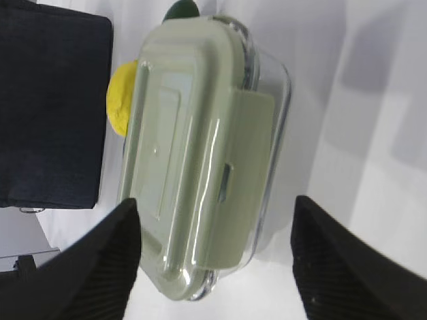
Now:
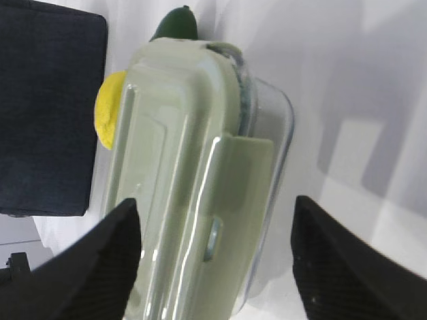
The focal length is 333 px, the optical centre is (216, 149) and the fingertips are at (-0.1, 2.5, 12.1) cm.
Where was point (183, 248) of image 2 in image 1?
[199, 195]
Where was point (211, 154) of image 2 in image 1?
[221, 108]
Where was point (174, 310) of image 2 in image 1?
[193, 249]
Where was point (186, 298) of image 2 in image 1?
[204, 237]
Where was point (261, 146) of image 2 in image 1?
[264, 100]
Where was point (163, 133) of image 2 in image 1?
[177, 98]
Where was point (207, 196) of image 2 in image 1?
[219, 146]
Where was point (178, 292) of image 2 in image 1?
[197, 232]
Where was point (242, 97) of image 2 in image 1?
[246, 61]
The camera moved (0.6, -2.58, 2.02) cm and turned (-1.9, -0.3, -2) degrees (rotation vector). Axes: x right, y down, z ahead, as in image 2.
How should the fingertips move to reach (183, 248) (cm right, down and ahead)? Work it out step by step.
Match in image 1: (199, 195)
Lens distortion: small
With the camera's turn undone = (199, 195) rotated by (1.9, 0.3, 2) degrees = (199, 183)
Shift in y = 183 - 248 = -65 px
Pixels from centre = 183 - 149 = 34 px
Depth = (focal length * move down - pixels from centre * move ahead) / shift = (333 * (-2.58) - 34 * 2.02) / (-65) = (-859.14 - 68.68) / (-65) = -927.82 / (-65) = 14.3 cm
Right of the camera = (x - centre x) * depth / focal length = (183 - 216) * 14.3 / 333 = -1.4 cm
Down from the camera = (y - centre y) * depth / focal length = (248 - 149) * 14.3 / 333 = 4.3 cm
From the fingertips = (right, down, depth) - fingertips = (-1.4, 4.3, 14.3) - (-0.1, 2.5, 12.1) = (-1.3, 1.8, 2.2) cm
Between the fingers? no
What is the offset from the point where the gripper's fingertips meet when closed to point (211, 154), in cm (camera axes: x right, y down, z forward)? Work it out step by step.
Match in image 1: (221, 108)
Lens distortion: small
With the camera's turn undone = (221, 108) rotated by (1.9, 0.3, 2) degrees = (224, 97)
Shift in y = 97 - 154 = -57 px
Pixels from centre = 97 - 149 = -52 px
Depth = (focal length * move down - pixels from centre * move ahead) / shift = (333 * (-2.58) - (-52) * 2.02) / (-57) = (-859.14 - (-105.04)) / (-57) = -754.1 / (-57) = 13.2 cm
Right of the camera = (x - centre x) * depth / focal length = (211 - 216) * 13.2 / 333 = -0.2 cm
Down from the camera = (y - centre y) * depth / focal length = (154 - 149) * 13.2 / 333 = 0.2 cm
From the fingertips = (right, down, depth) - fingertips = (-0.2, 0.2, 13.2) - (-0.1, 2.5, 12.1) = (-0.1, -2.3, 1.1) cm
Between the fingers? no
